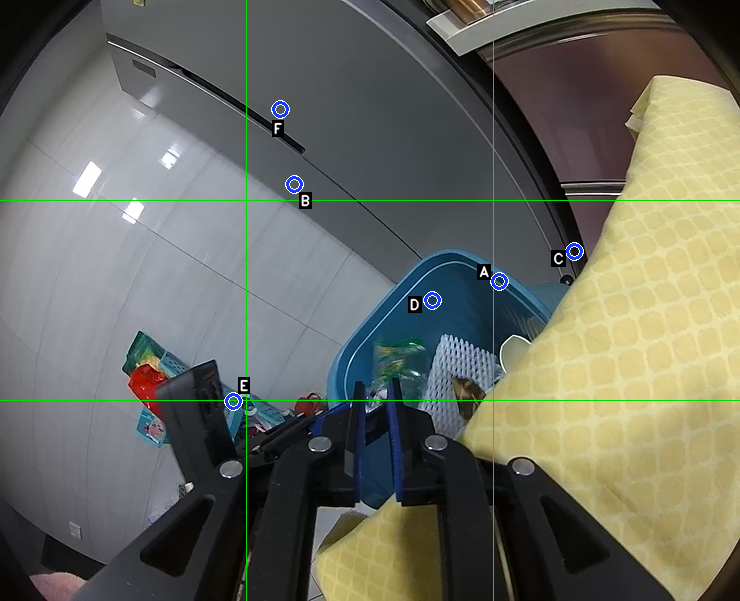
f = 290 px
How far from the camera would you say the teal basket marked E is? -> 38.9 in
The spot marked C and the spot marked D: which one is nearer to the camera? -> The spot marked D
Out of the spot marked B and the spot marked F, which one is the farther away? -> The spot marked B
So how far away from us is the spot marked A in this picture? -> 8.0 in
